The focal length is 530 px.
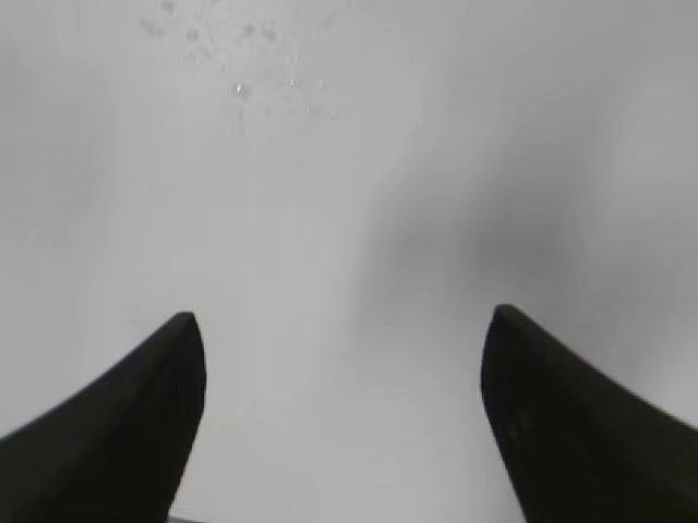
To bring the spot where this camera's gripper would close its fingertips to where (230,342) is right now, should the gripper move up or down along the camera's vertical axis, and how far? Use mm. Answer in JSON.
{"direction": "down", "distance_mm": 32}

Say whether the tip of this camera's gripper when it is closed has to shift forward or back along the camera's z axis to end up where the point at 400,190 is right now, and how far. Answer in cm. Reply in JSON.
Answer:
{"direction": "forward", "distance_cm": 15.9}

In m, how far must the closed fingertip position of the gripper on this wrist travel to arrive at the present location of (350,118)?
0.174

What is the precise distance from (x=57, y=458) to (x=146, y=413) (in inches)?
0.84

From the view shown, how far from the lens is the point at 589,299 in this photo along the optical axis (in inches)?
11.63

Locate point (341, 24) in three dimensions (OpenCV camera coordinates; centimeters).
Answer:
(-0.5, -10.5, 25.9)

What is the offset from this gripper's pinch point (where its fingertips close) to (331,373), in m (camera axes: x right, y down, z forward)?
(-0.011, 0.050, 0.188)

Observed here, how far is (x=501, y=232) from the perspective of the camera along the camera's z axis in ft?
0.939

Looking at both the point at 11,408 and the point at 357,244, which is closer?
the point at 357,244

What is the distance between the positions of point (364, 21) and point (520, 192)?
117 millimetres

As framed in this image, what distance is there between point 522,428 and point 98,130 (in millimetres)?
253

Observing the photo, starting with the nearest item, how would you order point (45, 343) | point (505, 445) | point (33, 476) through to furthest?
point (33, 476), point (505, 445), point (45, 343)

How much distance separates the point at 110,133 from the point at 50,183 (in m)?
0.043

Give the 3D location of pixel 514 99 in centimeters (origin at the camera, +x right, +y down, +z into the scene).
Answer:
(8.1, -7.1, 26.8)

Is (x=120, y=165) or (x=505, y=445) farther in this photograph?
(x=120, y=165)

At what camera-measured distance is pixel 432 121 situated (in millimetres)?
271

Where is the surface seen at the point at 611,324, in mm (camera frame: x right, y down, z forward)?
(144, 46, 299)

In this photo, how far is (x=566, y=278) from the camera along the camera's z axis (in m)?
0.292

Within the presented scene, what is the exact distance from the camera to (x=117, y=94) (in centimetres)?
26.9

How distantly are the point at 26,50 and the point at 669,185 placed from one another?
0.329m

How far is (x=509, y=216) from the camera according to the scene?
28.4 cm

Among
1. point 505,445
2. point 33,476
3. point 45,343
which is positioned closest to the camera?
point 33,476

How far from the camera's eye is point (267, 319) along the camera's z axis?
0.986ft

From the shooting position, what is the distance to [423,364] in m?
0.306

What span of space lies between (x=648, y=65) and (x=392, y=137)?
0.129 meters

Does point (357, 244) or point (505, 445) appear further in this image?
point (357, 244)

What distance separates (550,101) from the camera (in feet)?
0.880
